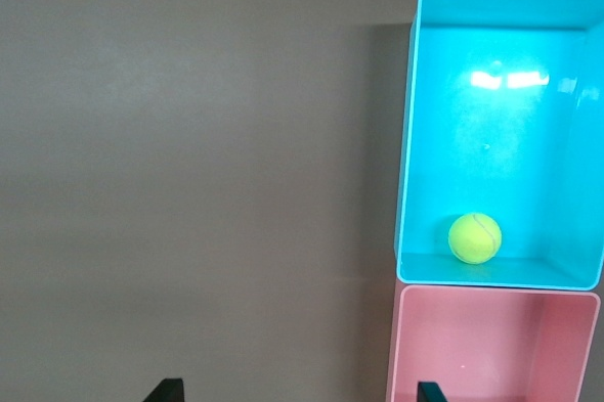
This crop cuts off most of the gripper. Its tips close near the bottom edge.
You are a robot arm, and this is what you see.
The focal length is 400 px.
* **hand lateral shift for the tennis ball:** 197 mm to the right
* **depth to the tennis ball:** 501 mm
